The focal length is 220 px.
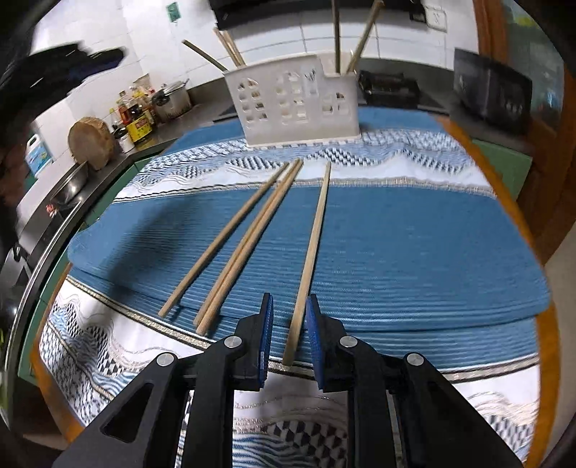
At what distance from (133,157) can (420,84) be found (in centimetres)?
131.1

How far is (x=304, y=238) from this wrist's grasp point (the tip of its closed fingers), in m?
0.083

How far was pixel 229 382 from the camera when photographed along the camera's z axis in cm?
6.2

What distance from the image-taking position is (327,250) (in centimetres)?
18.6

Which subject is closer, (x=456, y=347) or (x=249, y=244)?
(x=456, y=347)

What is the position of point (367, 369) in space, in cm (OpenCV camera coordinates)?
(2.7, 4.2, 6.3)

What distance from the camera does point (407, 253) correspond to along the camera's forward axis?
16.5 centimetres

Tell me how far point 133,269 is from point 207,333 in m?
0.143

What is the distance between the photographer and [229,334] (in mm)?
158

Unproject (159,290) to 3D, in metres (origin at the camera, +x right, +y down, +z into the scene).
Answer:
(-0.128, 0.046, 0.193)

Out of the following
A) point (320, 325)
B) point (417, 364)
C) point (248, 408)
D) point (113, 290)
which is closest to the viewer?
point (417, 364)

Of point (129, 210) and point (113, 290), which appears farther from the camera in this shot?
point (129, 210)

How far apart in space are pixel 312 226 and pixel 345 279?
6.3 cm

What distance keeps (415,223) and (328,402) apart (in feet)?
0.552

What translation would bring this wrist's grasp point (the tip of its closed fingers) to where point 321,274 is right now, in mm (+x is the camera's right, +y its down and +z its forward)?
(26, -14, 43)

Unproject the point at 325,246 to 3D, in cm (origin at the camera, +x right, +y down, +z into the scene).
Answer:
(3.3, 0.2, 18.8)

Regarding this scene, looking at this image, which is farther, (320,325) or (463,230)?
(463,230)

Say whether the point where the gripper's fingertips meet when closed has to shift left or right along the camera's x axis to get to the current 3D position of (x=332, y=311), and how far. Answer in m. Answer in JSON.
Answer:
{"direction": "right", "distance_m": 0.031}

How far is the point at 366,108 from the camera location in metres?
0.419

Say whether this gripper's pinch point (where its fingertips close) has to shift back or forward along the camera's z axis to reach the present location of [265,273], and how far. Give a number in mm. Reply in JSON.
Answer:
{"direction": "forward", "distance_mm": 55}

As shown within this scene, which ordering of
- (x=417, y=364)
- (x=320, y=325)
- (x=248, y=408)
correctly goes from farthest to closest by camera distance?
(x=248, y=408), (x=320, y=325), (x=417, y=364)

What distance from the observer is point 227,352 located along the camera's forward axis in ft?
0.236

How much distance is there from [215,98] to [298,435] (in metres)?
1.305

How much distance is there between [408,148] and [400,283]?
22.3 centimetres

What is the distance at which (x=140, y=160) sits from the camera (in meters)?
0.742

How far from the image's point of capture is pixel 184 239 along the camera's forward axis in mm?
233

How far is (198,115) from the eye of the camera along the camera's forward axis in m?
0.781
